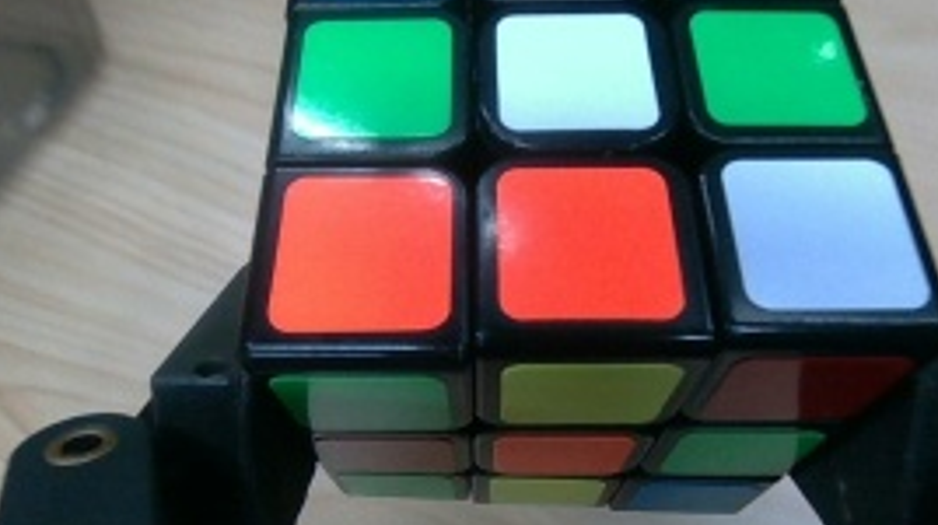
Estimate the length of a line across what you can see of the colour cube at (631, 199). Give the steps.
Physical size ≈ 6.1 cm
Endpoints: (264, 199), (908, 199)
Size in pixels = 908 - 264 = 644 px
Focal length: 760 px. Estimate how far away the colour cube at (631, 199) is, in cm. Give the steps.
Depth = focal length * physical size / size in pixels = 760 * 6.1 / 644 = 7.2 cm
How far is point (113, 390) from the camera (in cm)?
19.0
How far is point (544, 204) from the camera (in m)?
0.072
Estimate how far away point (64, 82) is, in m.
0.253
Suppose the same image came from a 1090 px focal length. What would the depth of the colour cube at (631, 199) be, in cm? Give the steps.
Depth = focal length * physical size / size in pixels = 1090 * 6.1 / 644 = 10.3 cm
